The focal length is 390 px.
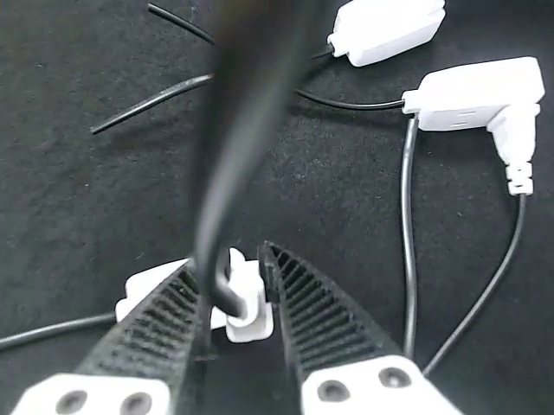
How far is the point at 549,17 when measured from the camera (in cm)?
21.5

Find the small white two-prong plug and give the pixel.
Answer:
(244, 304)

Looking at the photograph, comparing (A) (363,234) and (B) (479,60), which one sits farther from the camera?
(B) (479,60)

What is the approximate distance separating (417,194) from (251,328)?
11.0cm

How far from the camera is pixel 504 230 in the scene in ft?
0.602

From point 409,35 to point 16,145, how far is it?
8.03 inches

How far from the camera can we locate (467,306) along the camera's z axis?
0.175 meters

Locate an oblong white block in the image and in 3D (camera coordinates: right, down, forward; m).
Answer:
(385,29), at (0.056, -0.084, 0.194)

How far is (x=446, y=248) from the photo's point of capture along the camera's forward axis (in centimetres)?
18.2

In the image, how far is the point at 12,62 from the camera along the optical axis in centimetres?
21.2

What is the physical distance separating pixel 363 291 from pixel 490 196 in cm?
7.7

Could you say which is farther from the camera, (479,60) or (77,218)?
(479,60)

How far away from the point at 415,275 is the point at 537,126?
101mm

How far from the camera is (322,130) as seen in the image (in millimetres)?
198

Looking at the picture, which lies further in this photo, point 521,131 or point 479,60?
point 479,60

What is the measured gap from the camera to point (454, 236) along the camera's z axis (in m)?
0.183

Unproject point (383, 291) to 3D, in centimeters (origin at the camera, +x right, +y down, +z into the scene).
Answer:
(5.0, 4.0, 17.7)

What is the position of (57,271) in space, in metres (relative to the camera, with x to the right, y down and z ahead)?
(-0.098, 0.032, 0.181)

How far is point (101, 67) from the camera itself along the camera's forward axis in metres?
0.210
